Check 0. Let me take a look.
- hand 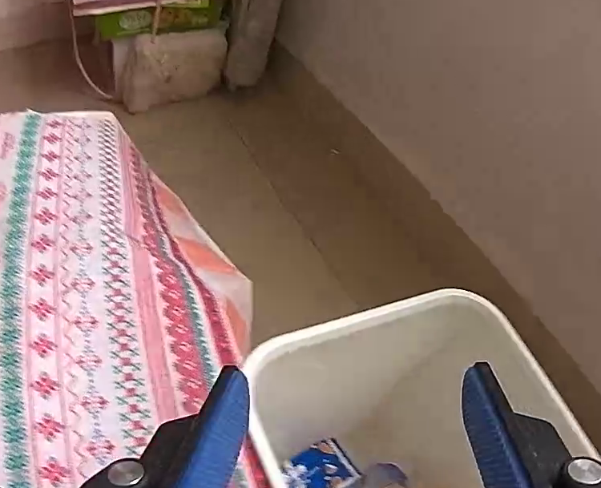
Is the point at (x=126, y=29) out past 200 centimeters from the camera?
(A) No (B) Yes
A
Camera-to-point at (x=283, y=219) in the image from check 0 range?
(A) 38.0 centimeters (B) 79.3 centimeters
B
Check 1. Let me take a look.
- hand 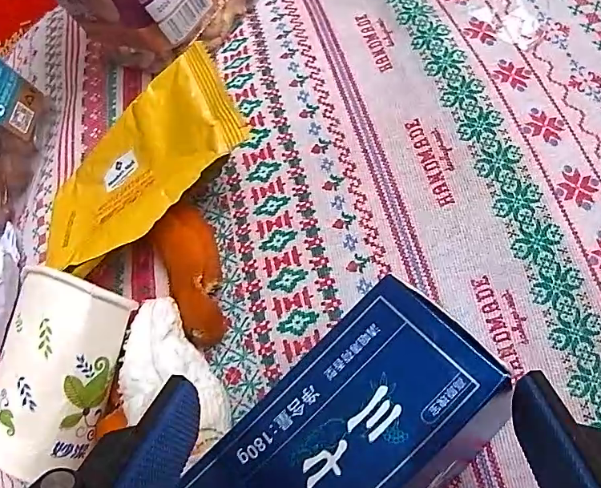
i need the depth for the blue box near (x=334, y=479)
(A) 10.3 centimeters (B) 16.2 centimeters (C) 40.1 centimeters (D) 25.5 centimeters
A
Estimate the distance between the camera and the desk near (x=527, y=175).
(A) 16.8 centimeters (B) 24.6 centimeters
A
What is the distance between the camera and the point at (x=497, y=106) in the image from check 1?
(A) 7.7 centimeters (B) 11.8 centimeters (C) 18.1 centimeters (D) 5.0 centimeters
C
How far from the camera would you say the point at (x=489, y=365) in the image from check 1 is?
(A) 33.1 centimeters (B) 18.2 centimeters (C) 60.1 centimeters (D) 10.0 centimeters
D
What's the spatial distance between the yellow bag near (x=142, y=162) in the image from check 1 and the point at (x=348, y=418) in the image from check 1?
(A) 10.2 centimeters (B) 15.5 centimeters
B
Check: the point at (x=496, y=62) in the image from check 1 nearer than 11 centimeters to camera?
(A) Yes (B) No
B
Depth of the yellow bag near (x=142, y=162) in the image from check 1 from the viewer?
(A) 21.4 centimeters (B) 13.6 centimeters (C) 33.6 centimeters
A
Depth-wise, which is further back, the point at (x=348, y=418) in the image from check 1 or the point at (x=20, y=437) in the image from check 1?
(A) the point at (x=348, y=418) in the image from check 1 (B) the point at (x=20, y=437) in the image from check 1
B
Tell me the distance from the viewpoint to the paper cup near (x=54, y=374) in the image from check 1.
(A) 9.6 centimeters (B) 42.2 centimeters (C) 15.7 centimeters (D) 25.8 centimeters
C
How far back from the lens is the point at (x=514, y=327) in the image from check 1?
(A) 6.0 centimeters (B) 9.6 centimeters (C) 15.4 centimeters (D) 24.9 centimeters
C
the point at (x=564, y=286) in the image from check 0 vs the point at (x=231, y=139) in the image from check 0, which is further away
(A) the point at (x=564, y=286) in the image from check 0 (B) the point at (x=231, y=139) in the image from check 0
B
